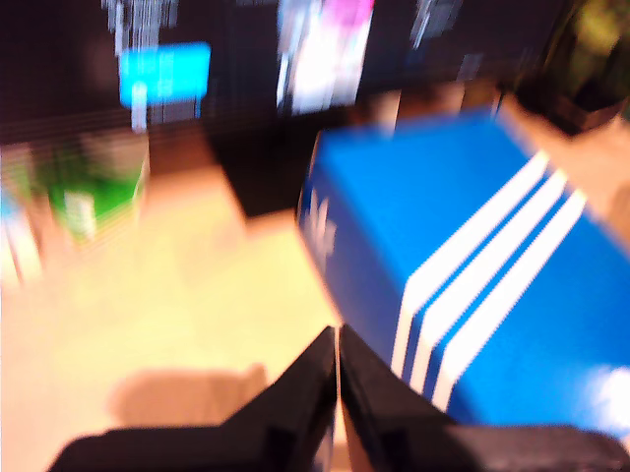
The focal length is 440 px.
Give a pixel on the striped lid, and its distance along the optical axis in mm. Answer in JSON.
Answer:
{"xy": [472, 266], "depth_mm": 306}

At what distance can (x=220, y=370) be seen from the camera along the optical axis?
13.88 inches

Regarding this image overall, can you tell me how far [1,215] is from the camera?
1.160 ft

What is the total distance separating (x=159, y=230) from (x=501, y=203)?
30.3 cm

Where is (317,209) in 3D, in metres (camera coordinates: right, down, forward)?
(-0.008, -0.031, 0.395)

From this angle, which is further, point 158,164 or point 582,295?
point 158,164

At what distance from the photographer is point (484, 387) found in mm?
255

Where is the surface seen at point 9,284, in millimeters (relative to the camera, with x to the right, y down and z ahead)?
(-258, 32, 364)

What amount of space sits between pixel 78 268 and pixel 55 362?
0.084 metres

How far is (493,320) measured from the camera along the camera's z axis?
28.3cm

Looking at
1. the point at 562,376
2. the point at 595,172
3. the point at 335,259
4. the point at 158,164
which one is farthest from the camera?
the point at 595,172

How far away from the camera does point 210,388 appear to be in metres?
0.343

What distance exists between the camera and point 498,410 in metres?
0.249

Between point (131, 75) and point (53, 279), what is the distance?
18.1 cm

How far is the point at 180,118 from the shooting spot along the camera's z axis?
37.5cm

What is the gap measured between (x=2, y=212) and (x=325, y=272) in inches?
10.48

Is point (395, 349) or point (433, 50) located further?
point (433, 50)

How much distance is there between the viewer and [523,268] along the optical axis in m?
0.312
